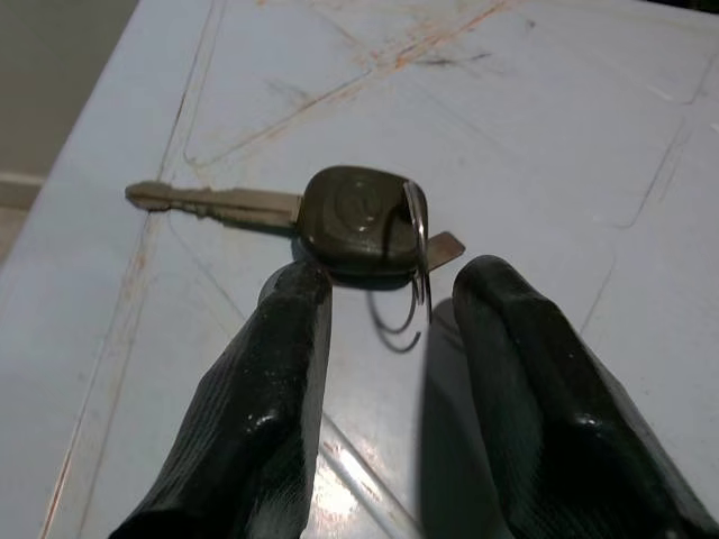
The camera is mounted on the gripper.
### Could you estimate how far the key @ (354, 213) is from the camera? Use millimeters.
114

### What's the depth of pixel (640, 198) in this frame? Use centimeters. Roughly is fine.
16

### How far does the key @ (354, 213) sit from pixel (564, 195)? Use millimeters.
81

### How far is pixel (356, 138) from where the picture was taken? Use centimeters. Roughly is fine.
15

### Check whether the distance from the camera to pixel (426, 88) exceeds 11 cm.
Yes.

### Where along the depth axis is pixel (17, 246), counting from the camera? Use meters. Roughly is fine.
0.11

